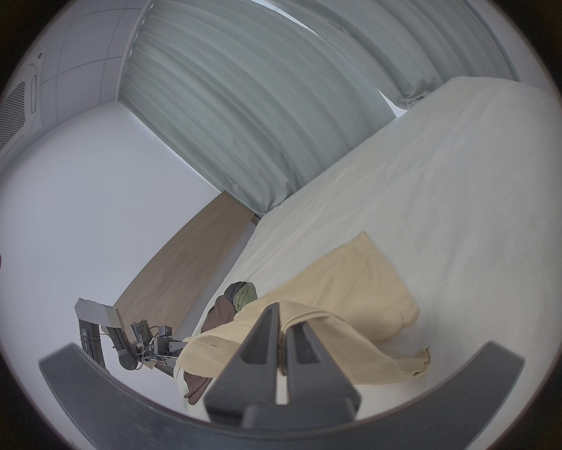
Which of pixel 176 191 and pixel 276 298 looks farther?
pixel 176 191

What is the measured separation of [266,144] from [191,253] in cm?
97.7

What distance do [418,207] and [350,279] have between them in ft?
0.70

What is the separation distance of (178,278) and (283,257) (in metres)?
0.77

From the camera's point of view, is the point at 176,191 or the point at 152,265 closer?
the point at 152,265

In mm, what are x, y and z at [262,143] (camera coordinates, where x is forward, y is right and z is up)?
(1062, -136, 623)

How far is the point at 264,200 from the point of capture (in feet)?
4.61

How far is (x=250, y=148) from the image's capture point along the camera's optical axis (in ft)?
3.66

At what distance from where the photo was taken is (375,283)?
21.8 cm

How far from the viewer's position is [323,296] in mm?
280

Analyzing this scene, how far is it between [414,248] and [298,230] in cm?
47.1

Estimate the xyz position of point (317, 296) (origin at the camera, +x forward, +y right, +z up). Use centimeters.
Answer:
(29.2, 7.5, -14.5)

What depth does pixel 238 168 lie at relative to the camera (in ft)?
4.17

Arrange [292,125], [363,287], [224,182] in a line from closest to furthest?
[363,287], [292,125], [224,182]

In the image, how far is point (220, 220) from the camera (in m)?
1.26

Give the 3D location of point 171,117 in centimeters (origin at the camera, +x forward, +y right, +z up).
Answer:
(103.5, -101.7, 100.1)

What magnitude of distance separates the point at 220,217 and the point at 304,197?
29.91 inches

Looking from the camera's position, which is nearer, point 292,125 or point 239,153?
point 292,125

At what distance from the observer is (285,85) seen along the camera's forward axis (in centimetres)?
75.2

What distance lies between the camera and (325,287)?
0.29 metres

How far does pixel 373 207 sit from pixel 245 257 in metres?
0.81

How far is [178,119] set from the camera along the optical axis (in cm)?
104.3

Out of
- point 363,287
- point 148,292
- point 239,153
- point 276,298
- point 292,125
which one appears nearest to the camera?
point 363,287
